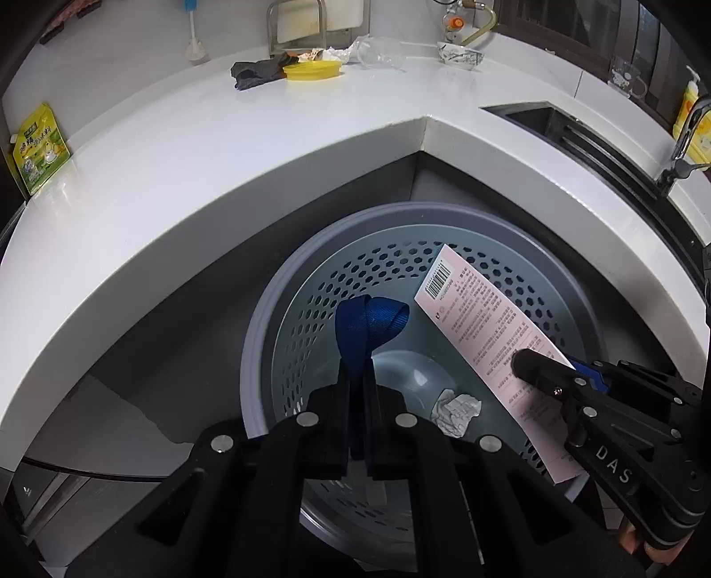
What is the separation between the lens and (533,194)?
16.4cm

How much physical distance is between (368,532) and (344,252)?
0.644 feet

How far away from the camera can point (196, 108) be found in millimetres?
227

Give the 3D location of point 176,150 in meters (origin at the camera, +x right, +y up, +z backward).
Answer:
(-0.141, 0.116, -0.156)

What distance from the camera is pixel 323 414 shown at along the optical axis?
0.08 m

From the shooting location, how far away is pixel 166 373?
16.2 cm

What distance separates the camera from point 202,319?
0.549 ft

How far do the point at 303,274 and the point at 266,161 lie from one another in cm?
8.2

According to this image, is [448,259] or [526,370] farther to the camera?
[448,259]

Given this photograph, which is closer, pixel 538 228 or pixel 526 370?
pixel 526 370

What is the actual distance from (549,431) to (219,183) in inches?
9.13

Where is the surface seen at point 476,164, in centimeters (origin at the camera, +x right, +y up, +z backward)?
(9.8, 10.9, -18.7)

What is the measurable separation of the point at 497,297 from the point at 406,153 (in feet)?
0.45

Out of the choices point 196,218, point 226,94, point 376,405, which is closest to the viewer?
point 376,405

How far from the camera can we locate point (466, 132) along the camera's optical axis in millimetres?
174

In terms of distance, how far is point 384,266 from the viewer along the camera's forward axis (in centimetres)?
25.5

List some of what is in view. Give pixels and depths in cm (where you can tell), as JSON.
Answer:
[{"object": "dark cloth", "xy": [256, 74], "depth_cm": 25.3}, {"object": "grey perforated bin", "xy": [285, 285], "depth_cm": 17.2}, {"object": "white L-shaped counter", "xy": [178, 147], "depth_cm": 15.9}, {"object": "pink package", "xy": [480, 325], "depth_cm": 16.8}, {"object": "blue ribbon", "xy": [369, 325], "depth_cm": 12.0}, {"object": "clear plastic cup", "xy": [382, 51]}]

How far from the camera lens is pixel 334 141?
148 millimetres
